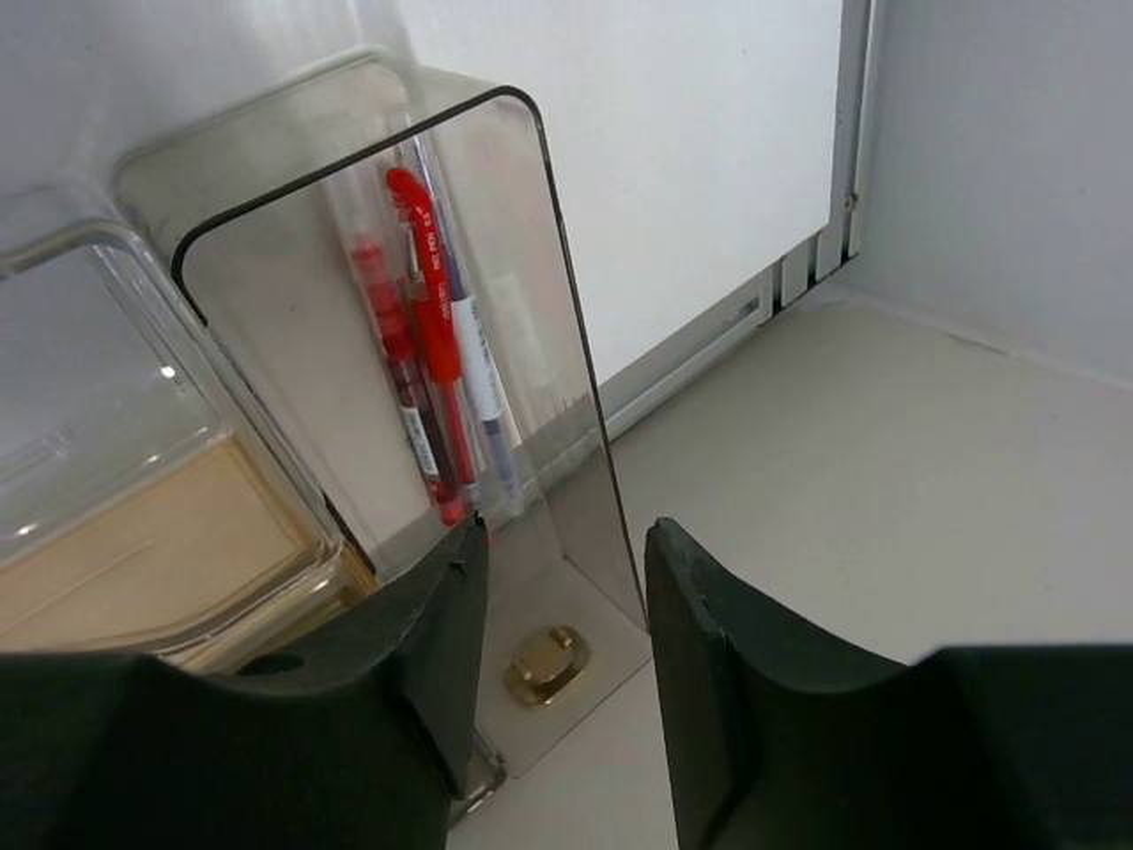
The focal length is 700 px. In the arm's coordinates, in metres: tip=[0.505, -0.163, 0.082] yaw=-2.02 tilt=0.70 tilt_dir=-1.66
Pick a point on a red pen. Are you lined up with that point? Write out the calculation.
Red pen: at (431, 300)
Going straight down, the gripper lands at: (372, 363)
Gap right in the picture ≈ 0.018 m
Gap up in the picture ≈ 0.018 m
Picture right, in the arm's axes = (cos(yaw), sin(yaw)) = (cos(-2.02), sin(-2.02)) = (-0.434, -0.901)
Picture up, in the arm's axes = (-sin(yaw), cos(yaw)) = (0.901, -0.434)
Move = gap right × picture right + gap up × picture up = 0.018 × (-0.434, -0.901) + 0.018 × (0.901, -0.434) = (0.008, -0.024) m
Goal = tip + move = (0.505, -0.163) + (0.008, -0.024) = (0.513, -0.187) m
Distance to move = √(0.008² + (-0.024)²) = 0.025 m
Lined up (within 0.02 m)? 0.025 ≥ 0.02, so no
